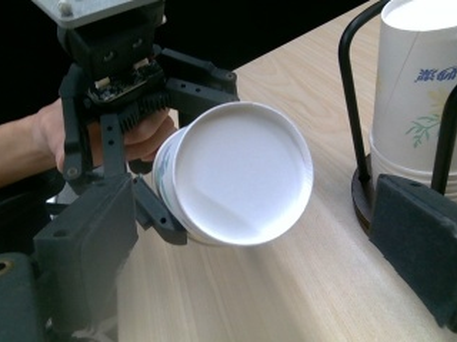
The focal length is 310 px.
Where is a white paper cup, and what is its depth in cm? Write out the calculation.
Pixel: (233, 171)
Edges: (177, 217), (300, 135)
Span in pixels = sqrt((300 - 177)^2 + (217 - 135)^2) = 148 px
Actual span: about 5.6 cm
Depth = focal length * actual span / span in pixels = 310 * 5.6 / 148 = 11.7 cm
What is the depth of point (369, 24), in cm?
42.4
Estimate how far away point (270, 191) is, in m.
0.119
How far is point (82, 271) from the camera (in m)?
0.067
